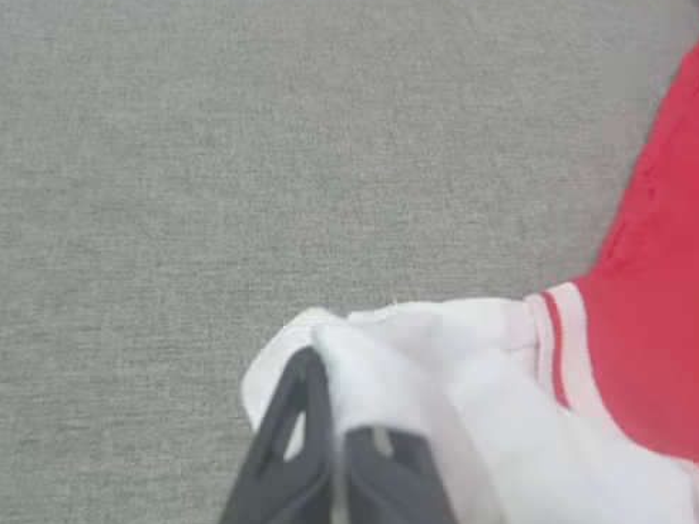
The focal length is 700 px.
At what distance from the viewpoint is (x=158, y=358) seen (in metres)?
0.188

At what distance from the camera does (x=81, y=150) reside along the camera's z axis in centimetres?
24.0

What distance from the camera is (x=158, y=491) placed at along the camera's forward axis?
0.165 m

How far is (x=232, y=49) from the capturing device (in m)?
0.288

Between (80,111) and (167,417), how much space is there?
13.1 cm

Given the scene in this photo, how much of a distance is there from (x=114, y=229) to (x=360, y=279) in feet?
0.254

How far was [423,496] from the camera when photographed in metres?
0.075

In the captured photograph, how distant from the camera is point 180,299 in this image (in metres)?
0.200

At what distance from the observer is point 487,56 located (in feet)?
0.974

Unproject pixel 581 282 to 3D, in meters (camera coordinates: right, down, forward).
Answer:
(0.071, 0.006, 0.211)

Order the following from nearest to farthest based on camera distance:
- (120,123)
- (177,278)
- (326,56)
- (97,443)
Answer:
1. (97,443)
2. (177,278)
3. (120,123)
4. (326,56)

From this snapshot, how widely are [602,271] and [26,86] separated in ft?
0.707

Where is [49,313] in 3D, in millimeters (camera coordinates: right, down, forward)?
(-83, 14, 195)

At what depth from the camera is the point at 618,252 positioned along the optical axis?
0.221 meters

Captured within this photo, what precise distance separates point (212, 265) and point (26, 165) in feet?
0.254

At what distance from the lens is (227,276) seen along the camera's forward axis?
0.207 metres

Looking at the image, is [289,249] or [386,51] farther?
[386,51]

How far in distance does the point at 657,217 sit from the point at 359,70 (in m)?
0.127

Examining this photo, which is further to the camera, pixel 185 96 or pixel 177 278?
pixel 185 96

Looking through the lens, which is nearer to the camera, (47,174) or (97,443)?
(97,443)

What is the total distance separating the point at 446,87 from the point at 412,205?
0.071 meters

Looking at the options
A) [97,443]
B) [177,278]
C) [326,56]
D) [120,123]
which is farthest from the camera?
[326,56]

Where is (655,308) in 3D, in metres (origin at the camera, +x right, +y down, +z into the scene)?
(0.094, 0.014, 0.209)
